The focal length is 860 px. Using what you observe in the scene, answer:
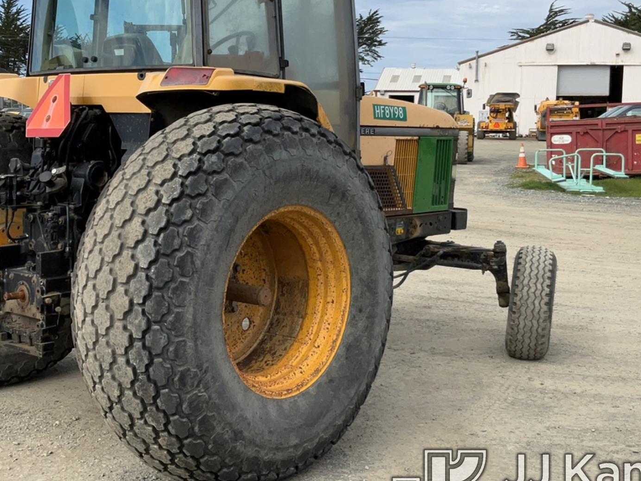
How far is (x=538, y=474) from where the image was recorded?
12.6ft

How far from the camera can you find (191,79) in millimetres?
3561

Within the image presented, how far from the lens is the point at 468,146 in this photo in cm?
2607

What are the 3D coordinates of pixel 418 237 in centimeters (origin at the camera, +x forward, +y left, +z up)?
(609, -69, 2)

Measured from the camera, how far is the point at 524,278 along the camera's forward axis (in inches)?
225

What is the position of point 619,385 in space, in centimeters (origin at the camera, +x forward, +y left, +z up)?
(522, -176, -85)

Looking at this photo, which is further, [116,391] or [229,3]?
[229,3]

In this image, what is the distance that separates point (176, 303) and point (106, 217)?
0.42 meters

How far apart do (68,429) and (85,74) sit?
1.74 metres

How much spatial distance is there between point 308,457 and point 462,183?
17.2 m

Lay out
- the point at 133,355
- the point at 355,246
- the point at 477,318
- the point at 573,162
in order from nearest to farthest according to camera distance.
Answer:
the point at 133,355 → the point at 355,246 → the point at 477,318 → the point at 573,162

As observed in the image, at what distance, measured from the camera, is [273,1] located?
4.30m

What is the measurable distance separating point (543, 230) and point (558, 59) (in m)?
36.7

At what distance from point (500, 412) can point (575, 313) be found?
9.52 feet

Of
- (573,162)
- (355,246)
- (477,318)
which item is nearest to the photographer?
(355,246)

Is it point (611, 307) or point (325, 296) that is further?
point (611, 307)

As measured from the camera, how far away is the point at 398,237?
559 cm

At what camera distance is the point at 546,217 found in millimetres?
14473

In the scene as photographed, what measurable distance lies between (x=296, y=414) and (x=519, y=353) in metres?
2.54

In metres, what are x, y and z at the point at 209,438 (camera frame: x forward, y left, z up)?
(3.20, 0.41, -0.74)

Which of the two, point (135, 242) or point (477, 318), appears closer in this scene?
point (135, 242)

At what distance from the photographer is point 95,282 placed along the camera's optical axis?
311cm

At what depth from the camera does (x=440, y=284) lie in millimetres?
8482
